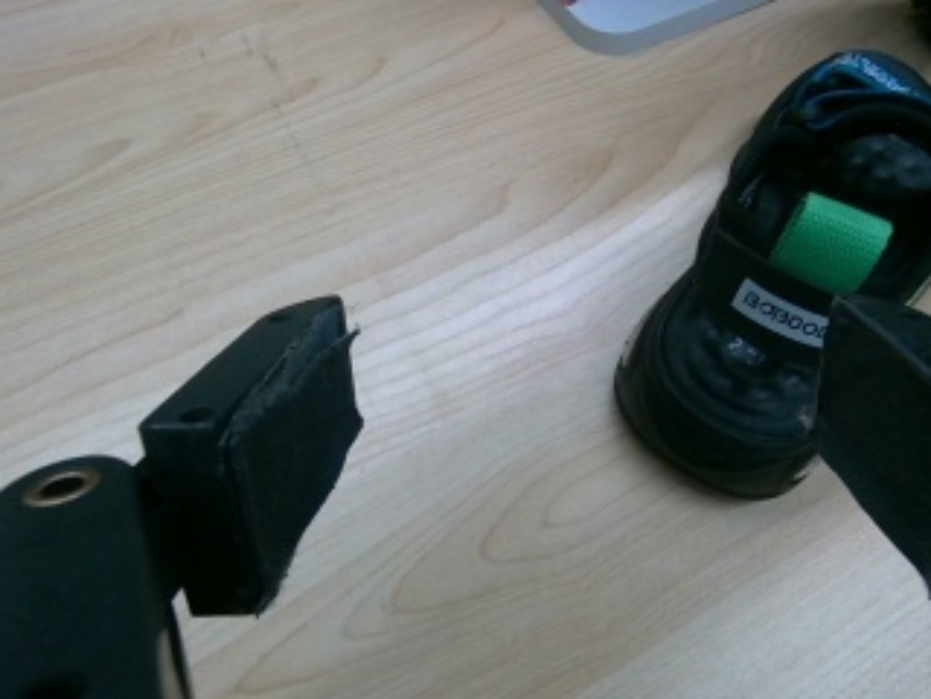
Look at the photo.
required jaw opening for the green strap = 19 millimetres
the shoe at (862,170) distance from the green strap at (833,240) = 63 millimetres
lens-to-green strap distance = 136 millimetres
